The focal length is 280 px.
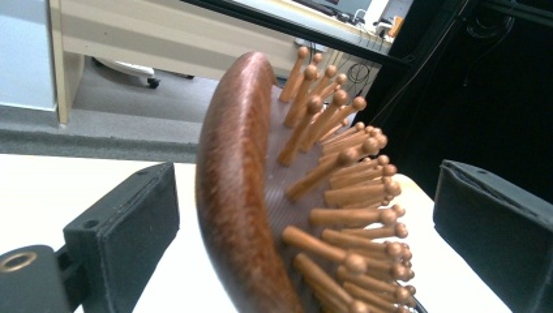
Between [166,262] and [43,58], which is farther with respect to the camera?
[43,58]

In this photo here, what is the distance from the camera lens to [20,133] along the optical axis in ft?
3.60

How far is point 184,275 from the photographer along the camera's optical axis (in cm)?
23.6

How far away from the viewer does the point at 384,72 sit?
1263mm

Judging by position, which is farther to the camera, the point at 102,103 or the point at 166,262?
the point at 102,103

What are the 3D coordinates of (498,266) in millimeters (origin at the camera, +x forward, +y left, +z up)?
(74, -58, -29)

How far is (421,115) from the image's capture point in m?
1.37

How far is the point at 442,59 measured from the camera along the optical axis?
1.22 m

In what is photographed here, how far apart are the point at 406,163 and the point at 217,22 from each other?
3.806 feet

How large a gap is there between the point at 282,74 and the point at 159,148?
69.5 centimetres

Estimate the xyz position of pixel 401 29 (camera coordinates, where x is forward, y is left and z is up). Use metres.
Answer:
(1.160, -0.510, 0.524)

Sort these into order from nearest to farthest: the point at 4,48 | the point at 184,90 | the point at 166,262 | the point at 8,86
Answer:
the point at 166,262
the point at 4,48
the point at 8,86
the point at 184,90

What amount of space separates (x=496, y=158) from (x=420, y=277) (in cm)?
109.5

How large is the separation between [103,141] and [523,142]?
1696mm

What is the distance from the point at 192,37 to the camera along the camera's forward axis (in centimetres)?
118.1

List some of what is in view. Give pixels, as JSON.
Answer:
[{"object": "brush", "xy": [235, 183]}]

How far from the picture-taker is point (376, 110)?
1365 mm

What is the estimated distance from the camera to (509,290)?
0.07 m
